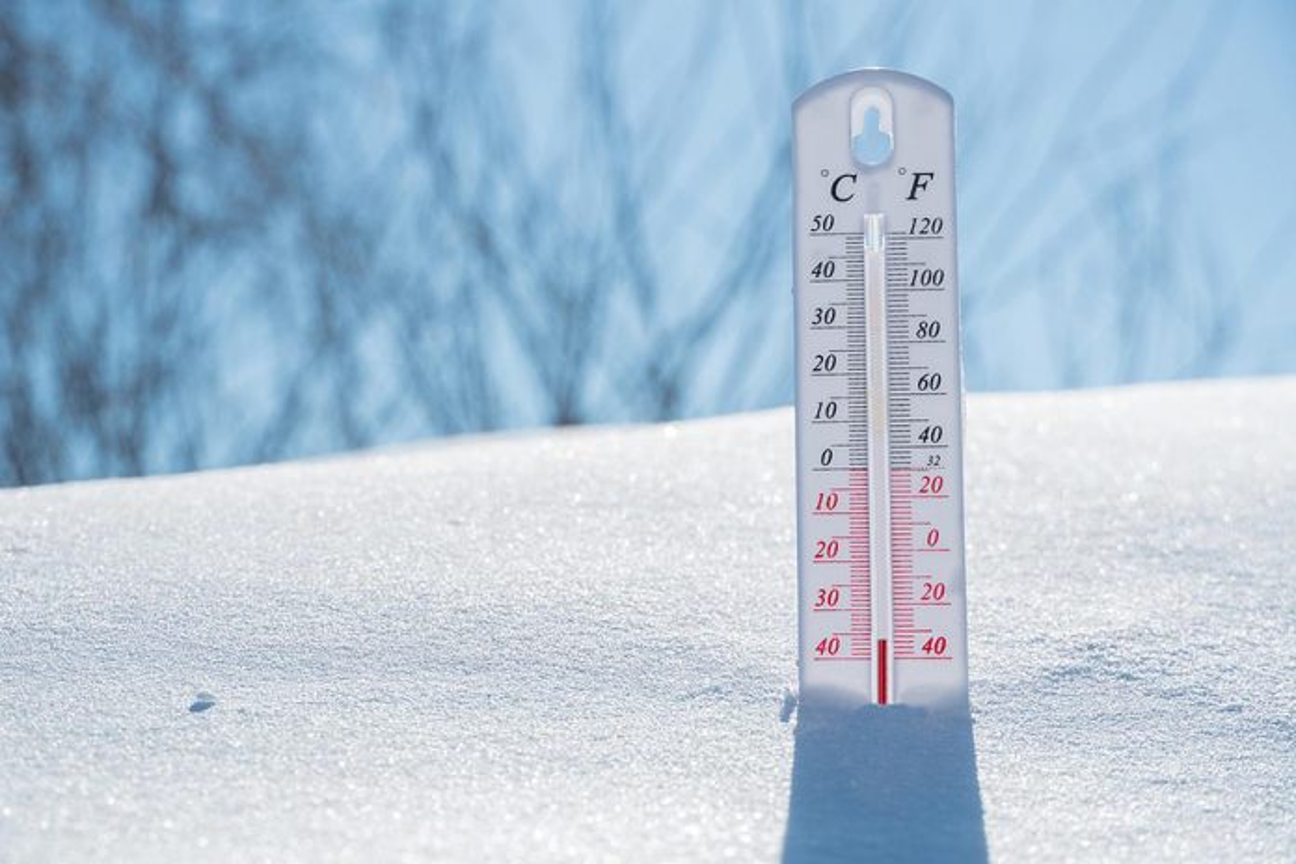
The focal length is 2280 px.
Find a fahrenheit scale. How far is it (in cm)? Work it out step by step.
Pixel: (877, 393)
Edge pixels: (872, 69), (883, 701)
Apparent span = sqrt((883 - 872)^2 + (701 - 69)^2) = 632 px
Real span: about 17.0 cm
Depth = focal length * real span / apparent span = 2280 * 17.0 / 632 = 61.3 cm
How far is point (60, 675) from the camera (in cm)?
63.3
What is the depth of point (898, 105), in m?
0.616
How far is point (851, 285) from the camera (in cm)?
61.3
